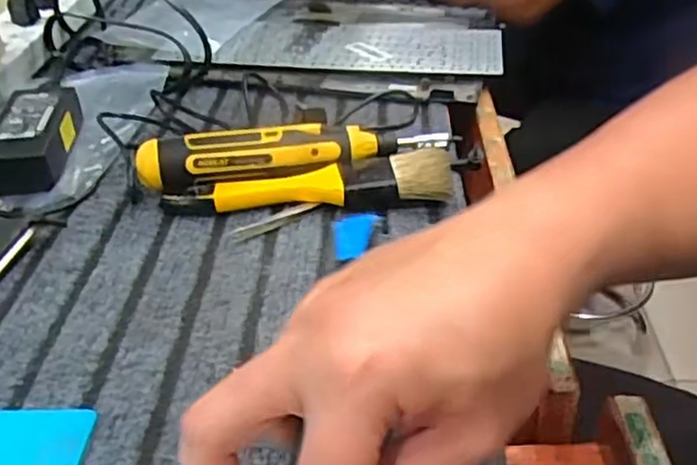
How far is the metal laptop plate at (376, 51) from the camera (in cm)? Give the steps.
Edge pixels: (228, 42), (503, 53)
True size across the view: about 26.6 cm
Size in pixels = sqrt((503 - 228)^2 + (53 - 42)^2) = 275 px
Focal length: about 680 px
Depth = focal length * true size / size in pixels = 680 * 26.6 / 275 = 65.8 cm
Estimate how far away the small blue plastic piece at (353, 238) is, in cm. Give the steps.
Edge pixels: (353, 214), (352, 260)
True size across the view: about 2.2 cm
Size in pixels = sqrt((353 - 352)^2 + (260 - 214)^2) = 46 px
Depth = focal length * true size / size in pixels = 680 * 2.2 / 46 = 32.5 cm
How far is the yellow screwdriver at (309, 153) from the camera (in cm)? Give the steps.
Edge pixels: (137, 180), (451, 135)
True size across the view: about 21.9 cm
Size in pixels = sqrt((451 - 137)^2 + (180 - 135)^2) = 317 px
Depth = focal length * true size / size in pixels = 680 * 21.9 / 317 = 47.0 cm
